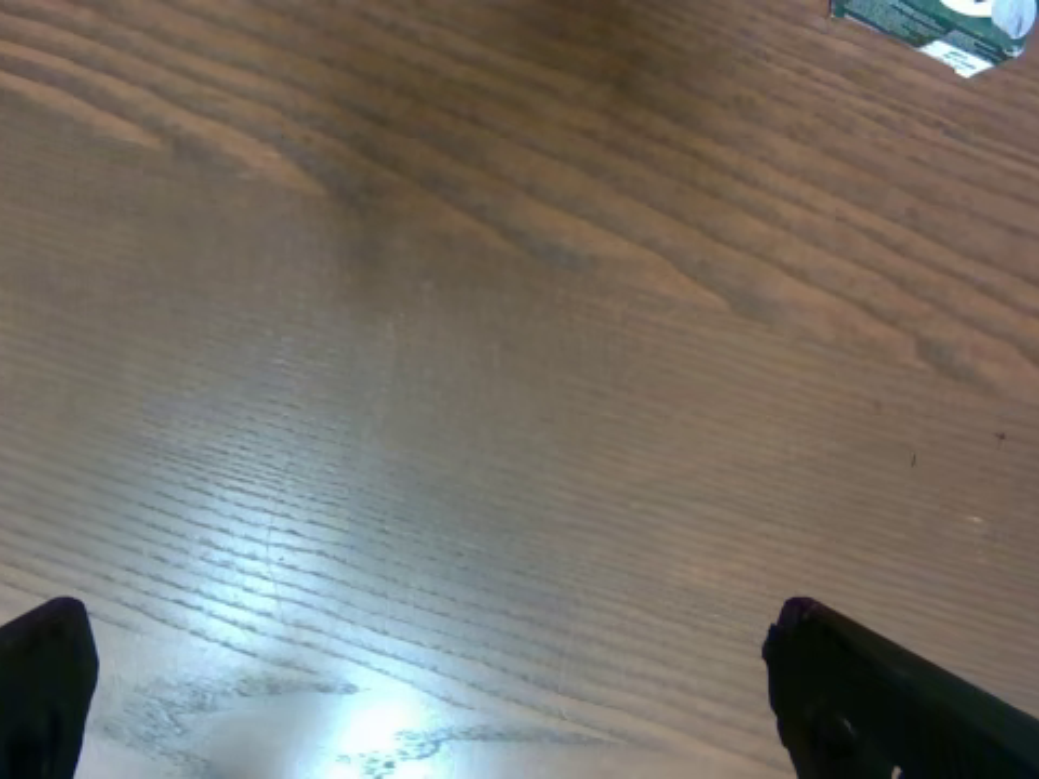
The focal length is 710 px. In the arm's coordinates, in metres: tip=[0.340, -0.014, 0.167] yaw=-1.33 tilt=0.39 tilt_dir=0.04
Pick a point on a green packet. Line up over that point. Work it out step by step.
Green packet: at (970, 33)
Going straight down, the gripper lands at: (383, 447)
Error right in the picture: about 0.207 m
Error up in the picture: about 0.153 m
Picture right, in the arm's axes = (cos(yaw), sin(yaw)) = (cos(-1.33), sin(-1.33)) = (0.238, -0.971)
Picture up, in the arm's axes = (-sin(yaw), cos(yaw)) = (0.971, 0.238)
Move = error right * picture right + error up * picture up = 0.207 * (0.238, -0.971) + 0.153 * (0.971, 0.238) = (0.198, -0.165) m
Target = tip + move = (0.340, -0.014) + (0.198, -0.165) = (0.538, -0.179) m
Distance to move = sqrt(0.198^2 + (-0.165)^2) = 0.258 m
Lined up already (within 0.02 m)? 0.258 >= 0.02, so no
